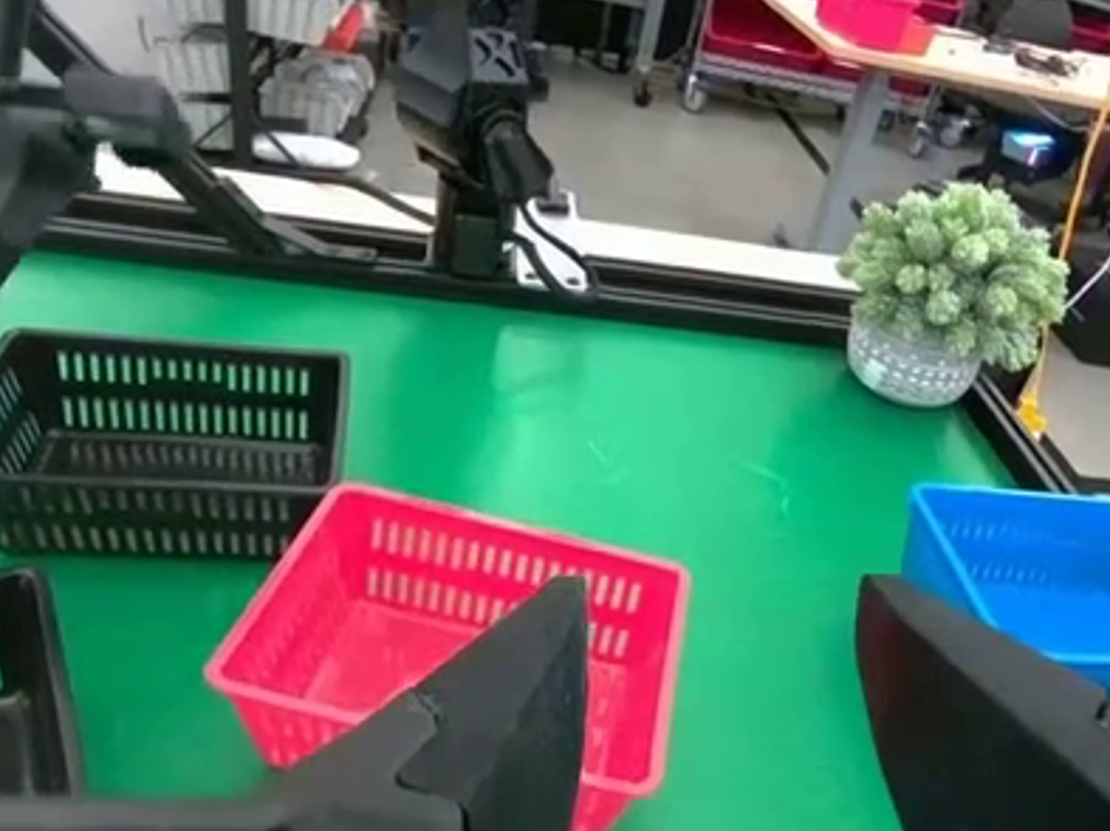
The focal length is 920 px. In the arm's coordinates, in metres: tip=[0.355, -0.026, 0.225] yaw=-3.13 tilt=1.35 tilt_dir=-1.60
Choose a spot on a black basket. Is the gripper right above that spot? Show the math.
Black basket: at (125, 448)
Spot straight below the gripper: below the image
Gap right in the image ≈ -0.226 m
Gap up in the image ≈ 0.294 m
Image right, in the arm's axes = (cos(yaw), sin(yaw)) = (cos(-3.13), sin(-3.13)) = (-1.000, -0.012)
Image up, in the arm's axes = (-sin(yaw), cos(yaw)) = (0.012, -1.000)
Move = gap right * image right + gap up * image up = -0.226 * (-1.000, -0.012) + 0.294 * (0.012, -1.000) = (0.230, -0.291) m
Target = tip + move = (0.355, -0.026) + (0.230, -0.291) = (0.585, -0.317) m
Distance to move = sqrt(0.230^2 + (-0.291)^2) = 0.371 m
Lined up (within 0.02 m)? 0.371 >= 0.02, so no
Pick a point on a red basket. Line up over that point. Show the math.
Red basket: at (408, 572)
Spot straight below the gripper: below the image
Gap right in the image ≈ -0.072 m
Gap up in the image ≈ 0.217 m
Image right, in the arm's axes = (cos(yaw), sin(yaw)) = (cos(-3.13), sin(-3.13)) = (-1.000, -0.012)
Image up, in the arm's axes = (-sin(yaw), cos(yaw)) = (0.012, -1.000)
Move = gap right * image right + gap up * image up = -0.072 * (-1.000, -0.012) + 0.217 * (0.012, -1.000) = (0.075, -0.216) m
Target = tip + move = (0.355, -0.026) + (0.075, -0.216) = (0.430, -0.242) m
Distance to move = sqrt(0.075^2 + (-0.216)^2) = 0.229 m
Already lined up (within 0.02 m)? 0.229 >= 0.02, so no
